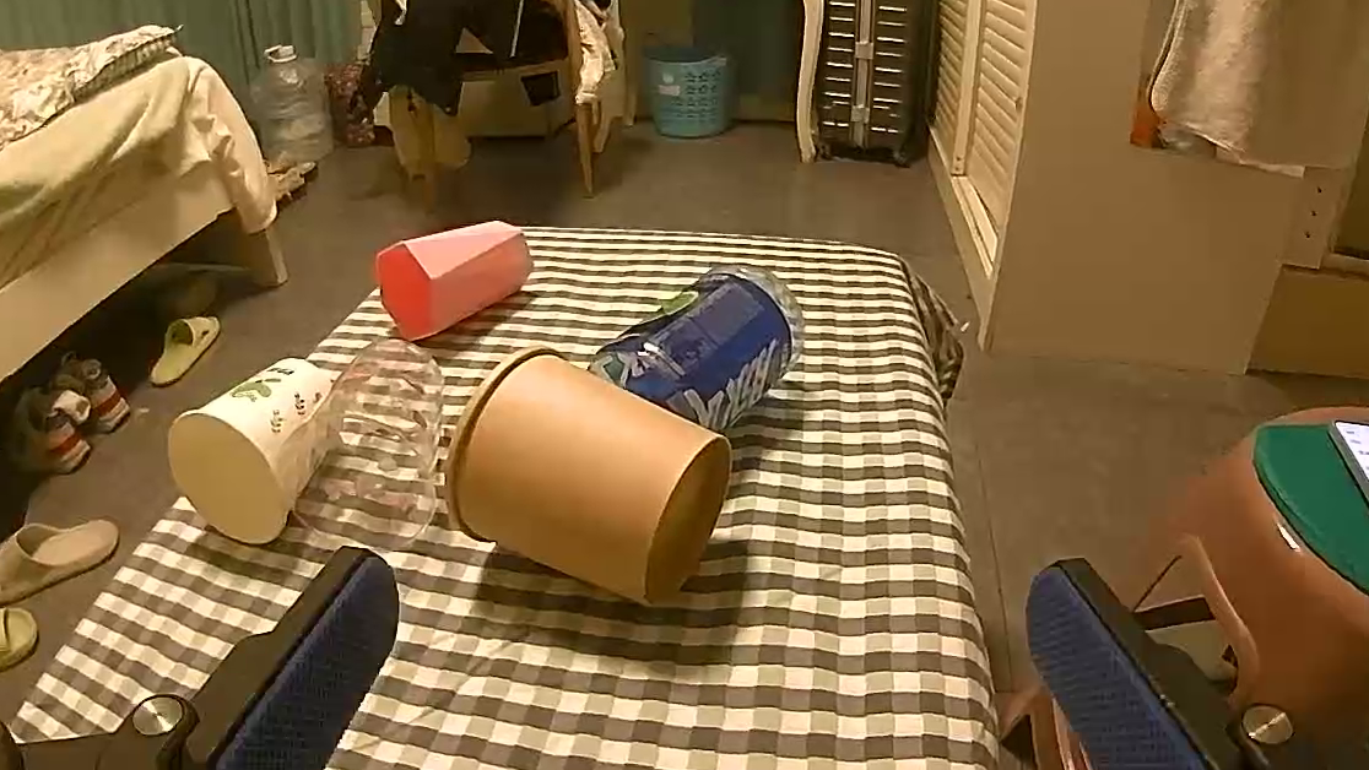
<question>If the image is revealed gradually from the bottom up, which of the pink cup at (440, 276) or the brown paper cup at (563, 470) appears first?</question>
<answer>the brown paper cup</answer>
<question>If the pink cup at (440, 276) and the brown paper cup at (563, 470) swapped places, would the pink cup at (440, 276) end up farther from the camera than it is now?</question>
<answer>no</answer>
